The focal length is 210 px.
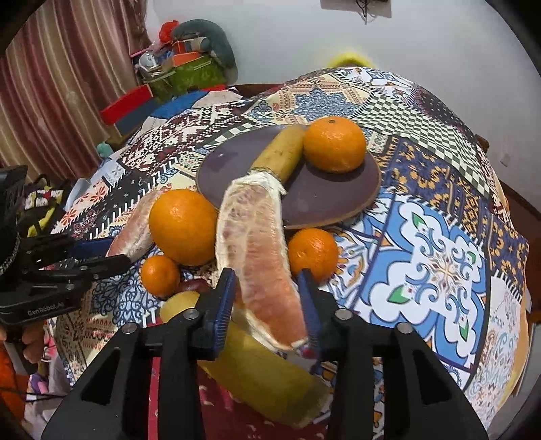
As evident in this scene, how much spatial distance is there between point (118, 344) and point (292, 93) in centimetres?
43.7

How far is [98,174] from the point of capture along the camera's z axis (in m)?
0.64

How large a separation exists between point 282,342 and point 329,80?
47.3 cm

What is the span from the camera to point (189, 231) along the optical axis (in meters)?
0.14

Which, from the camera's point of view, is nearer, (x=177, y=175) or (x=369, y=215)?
(x=369, y=215)

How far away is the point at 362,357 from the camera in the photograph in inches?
2.04

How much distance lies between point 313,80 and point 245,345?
18.16 inches

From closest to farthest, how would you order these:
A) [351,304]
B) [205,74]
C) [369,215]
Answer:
[351,304]
[369,215]
[205,74]

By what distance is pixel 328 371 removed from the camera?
0.10 m

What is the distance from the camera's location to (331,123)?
18.3 cm

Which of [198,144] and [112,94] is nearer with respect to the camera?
[198,144]

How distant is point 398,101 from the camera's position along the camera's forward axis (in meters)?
0.32

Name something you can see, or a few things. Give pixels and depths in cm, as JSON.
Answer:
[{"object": "brown plate", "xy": [324, 200], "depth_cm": 17.8}, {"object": "tangerine", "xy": [334, 144], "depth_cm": 17.8}]

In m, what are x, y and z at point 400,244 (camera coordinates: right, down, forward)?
(0.109, 0.016, 0.142)

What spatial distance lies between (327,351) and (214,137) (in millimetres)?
298

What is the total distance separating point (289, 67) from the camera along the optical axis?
112.8cm

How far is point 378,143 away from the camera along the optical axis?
231 millimetres

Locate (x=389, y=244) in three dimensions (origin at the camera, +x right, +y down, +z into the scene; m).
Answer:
(0.098, 0.016, 0.144)
